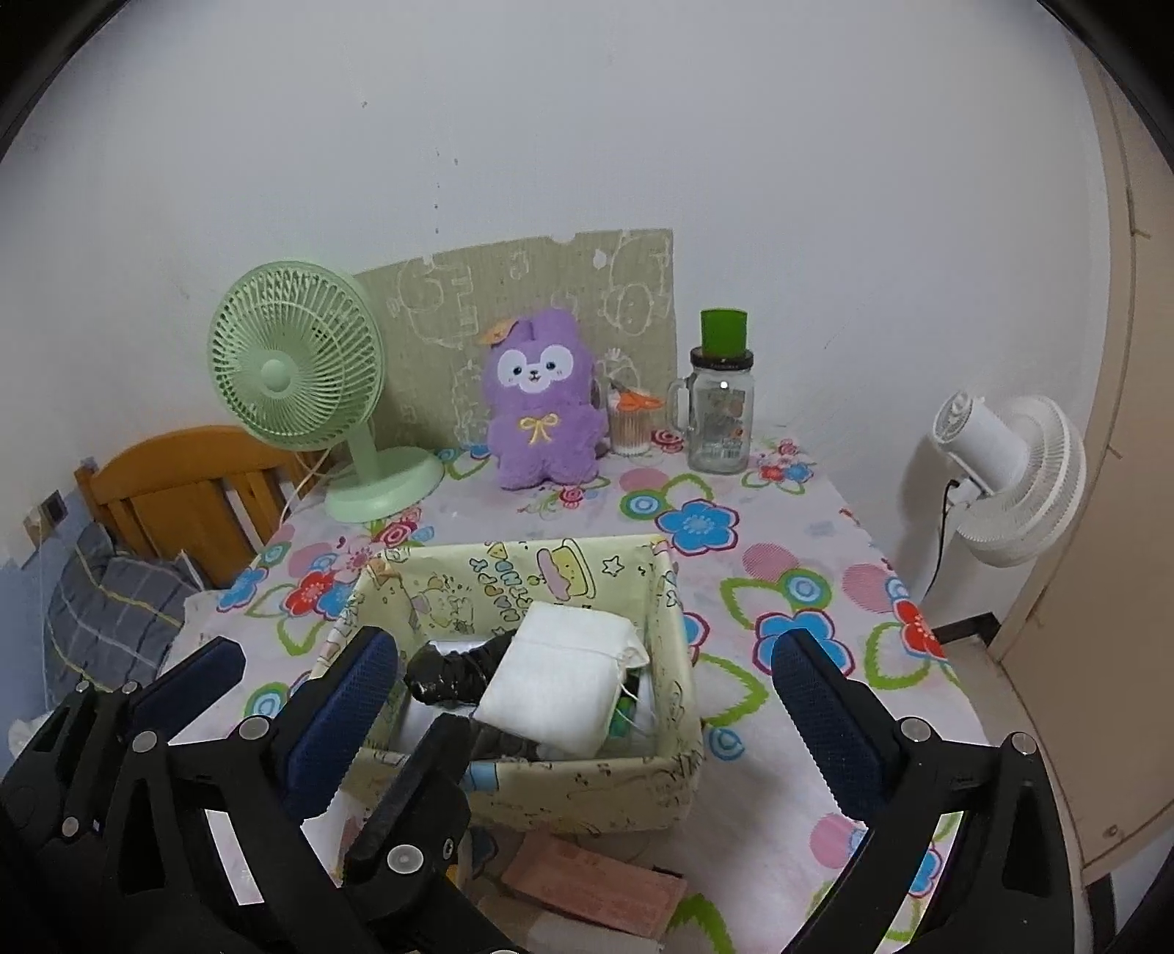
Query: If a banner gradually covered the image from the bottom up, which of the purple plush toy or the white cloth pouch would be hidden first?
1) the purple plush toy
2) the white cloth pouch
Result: 2)
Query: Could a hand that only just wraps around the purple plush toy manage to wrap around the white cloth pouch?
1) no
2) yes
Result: 2)
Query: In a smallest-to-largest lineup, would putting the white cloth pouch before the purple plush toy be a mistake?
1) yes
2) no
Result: 2)
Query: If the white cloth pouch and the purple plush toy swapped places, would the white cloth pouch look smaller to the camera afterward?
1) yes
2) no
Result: 1)
